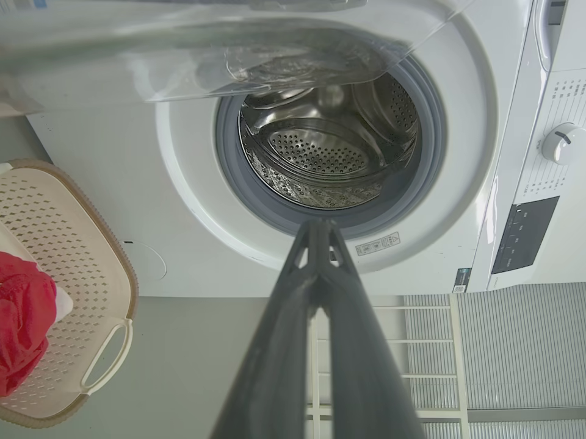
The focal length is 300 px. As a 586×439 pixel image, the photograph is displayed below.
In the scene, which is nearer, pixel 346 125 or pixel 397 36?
pixel 397 36

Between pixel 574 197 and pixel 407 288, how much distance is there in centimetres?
32.2

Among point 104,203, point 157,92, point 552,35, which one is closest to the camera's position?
point 552,35

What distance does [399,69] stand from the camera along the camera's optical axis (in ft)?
1.224

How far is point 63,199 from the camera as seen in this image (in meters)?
0.441

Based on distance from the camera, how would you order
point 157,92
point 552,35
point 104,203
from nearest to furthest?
point 552,35 < point 157,92 < point 104,203

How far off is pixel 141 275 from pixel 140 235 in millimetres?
117

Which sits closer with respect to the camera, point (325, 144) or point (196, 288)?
point (325, 144)

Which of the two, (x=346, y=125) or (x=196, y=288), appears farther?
(x=196, y=288)

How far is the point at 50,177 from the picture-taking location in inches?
15.90

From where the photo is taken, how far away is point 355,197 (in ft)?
1.699

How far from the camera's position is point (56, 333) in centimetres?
50.6

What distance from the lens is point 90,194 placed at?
553 millimetres

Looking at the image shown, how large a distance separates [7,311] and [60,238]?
0.434 feet

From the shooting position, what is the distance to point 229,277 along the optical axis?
61.2 centimetres

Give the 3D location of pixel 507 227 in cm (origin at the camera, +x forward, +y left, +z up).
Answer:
(46.5, -35.9, -1.5)

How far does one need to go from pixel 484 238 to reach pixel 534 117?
205 millimetres

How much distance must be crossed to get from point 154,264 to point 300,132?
399 millimetres

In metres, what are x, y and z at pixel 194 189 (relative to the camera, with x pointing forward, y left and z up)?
(0.524, 0.165, 0.051)

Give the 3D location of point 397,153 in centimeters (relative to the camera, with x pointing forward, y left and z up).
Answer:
(44.0, -15.8, 10.1)

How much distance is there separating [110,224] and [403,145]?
53.6 cm

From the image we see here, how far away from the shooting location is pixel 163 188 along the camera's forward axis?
51.7 cm

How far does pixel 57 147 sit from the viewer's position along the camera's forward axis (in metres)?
0.511
